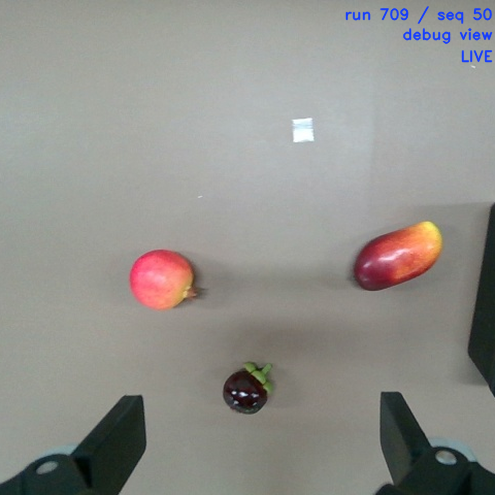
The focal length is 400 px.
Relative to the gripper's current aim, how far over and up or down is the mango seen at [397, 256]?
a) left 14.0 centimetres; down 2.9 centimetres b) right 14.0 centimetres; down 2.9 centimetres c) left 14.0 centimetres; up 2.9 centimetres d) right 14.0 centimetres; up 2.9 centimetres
d
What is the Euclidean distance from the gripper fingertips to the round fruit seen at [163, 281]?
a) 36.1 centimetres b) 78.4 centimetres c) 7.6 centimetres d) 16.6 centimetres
a
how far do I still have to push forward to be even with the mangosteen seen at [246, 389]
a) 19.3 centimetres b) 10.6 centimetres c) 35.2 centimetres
c
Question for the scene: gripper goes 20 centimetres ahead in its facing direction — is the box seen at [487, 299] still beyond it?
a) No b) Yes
b
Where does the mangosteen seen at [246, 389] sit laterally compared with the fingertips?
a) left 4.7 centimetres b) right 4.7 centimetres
a
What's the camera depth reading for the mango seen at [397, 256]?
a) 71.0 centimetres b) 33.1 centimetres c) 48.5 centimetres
c
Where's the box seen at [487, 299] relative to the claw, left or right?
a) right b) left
a
